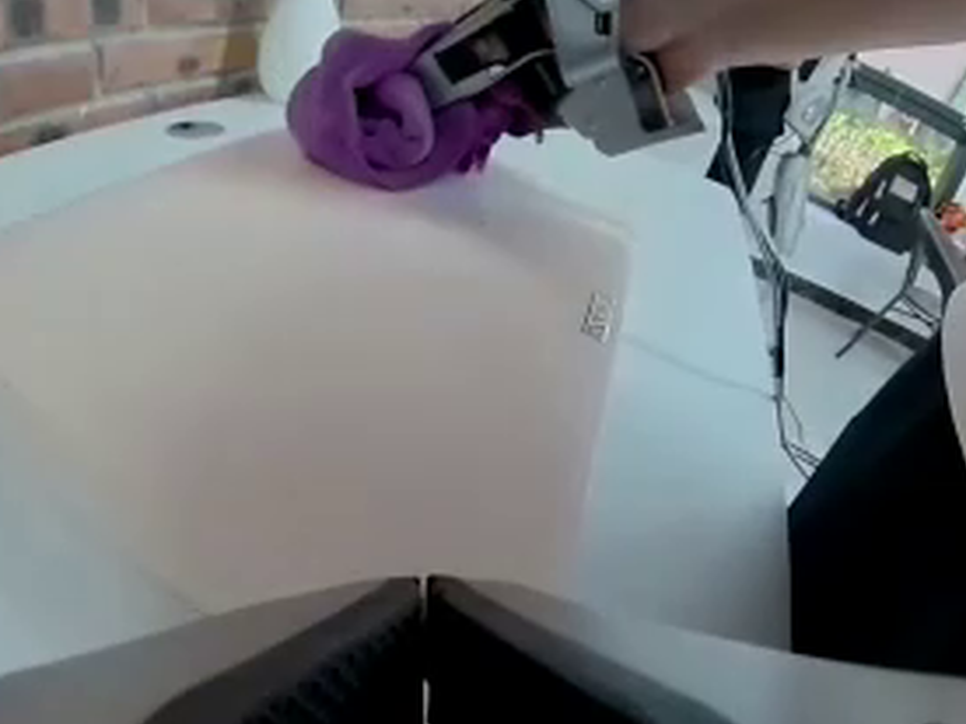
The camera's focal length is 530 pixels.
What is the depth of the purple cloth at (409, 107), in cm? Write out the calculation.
Real span: about 13.2 cm
Opposite edges: (287, 117), (518, 99)
Span in pixels = sqrt((518 - 287)^2 + (117 - 99)^2) = 232 px
Depth = focal length * real span / span in pixels = 530 * 13.2 / 232 = 30.2 cm
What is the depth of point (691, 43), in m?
0.232
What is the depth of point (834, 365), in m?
1.940
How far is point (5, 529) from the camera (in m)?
0.153
